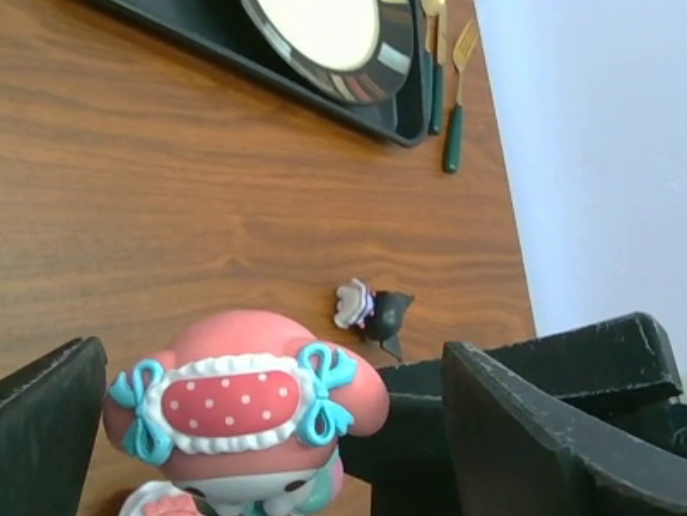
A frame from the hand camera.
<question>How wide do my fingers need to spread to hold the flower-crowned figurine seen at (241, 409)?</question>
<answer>A gripper closing on the flower-crowned figurine seen at (241, 409) needs an opening of about 3.9 cm.</answer>
